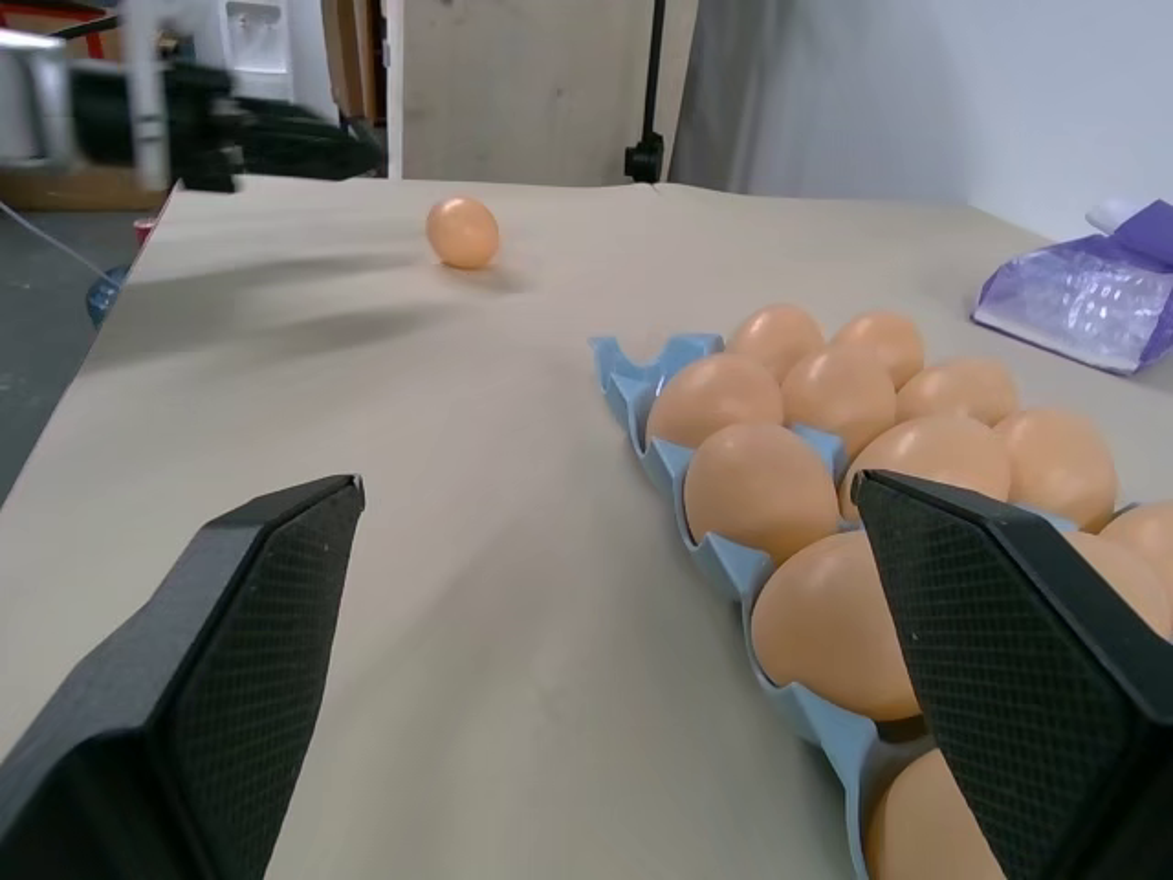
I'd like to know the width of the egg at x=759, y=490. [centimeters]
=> 4.2 cm.
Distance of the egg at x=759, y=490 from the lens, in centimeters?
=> 19.6 cm.
